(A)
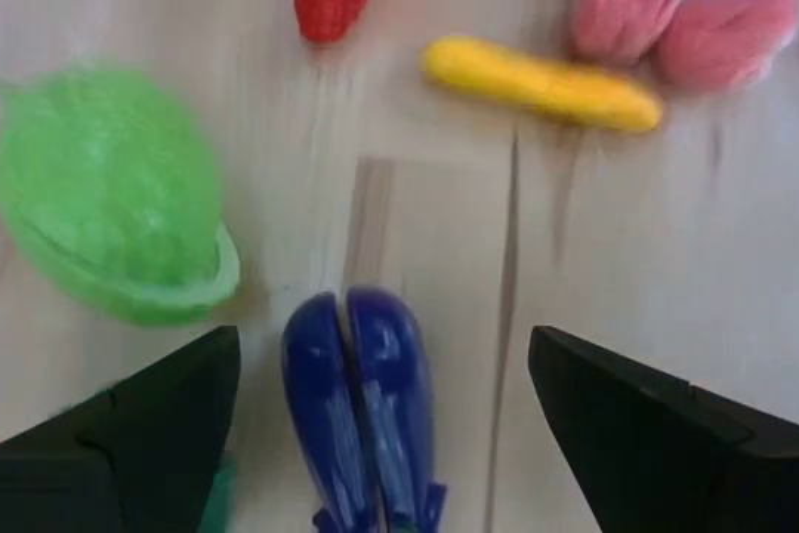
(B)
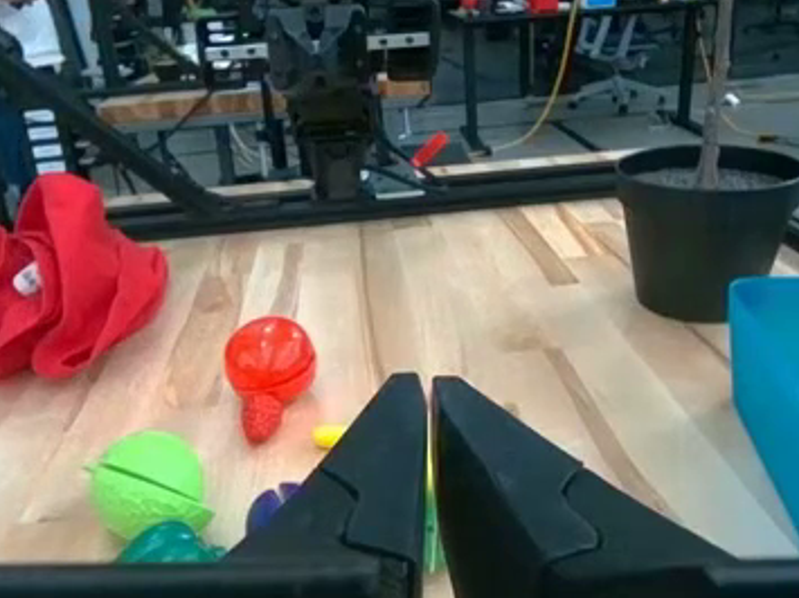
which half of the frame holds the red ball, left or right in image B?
left

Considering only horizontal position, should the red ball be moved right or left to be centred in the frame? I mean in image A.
left

